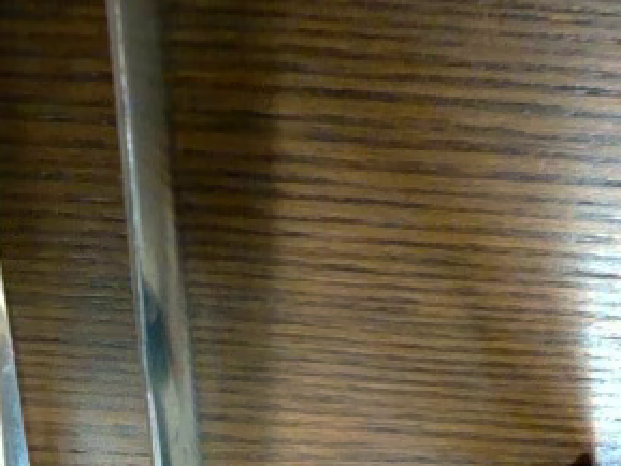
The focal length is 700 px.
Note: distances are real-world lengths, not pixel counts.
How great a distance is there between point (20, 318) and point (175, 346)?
1.9 cm

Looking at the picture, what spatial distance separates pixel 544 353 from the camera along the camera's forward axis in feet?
0.285

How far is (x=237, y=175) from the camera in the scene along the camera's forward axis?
0.073 meters

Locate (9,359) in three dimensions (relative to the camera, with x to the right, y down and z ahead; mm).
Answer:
(-37, 16, 82)

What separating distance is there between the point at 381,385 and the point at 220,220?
30mm

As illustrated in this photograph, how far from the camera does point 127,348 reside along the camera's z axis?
0.083 meters

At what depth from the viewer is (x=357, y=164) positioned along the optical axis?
74 millimetres

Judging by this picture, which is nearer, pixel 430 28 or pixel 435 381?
pixel 430 28

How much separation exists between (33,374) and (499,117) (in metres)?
0.062

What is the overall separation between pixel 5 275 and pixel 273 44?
0.132ft

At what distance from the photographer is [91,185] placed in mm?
73

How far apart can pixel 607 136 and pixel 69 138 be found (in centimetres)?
5.5

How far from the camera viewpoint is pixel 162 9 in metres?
0.065

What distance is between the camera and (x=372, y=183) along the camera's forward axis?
7.5 cm

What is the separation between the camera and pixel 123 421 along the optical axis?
0.290 ft

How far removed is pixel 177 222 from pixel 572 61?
0.042 metres

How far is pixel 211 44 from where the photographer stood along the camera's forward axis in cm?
6.7

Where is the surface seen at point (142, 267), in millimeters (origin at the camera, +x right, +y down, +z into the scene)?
(-19, 4, 78)

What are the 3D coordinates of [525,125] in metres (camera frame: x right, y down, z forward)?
(0.021, -0.011, 0.073)
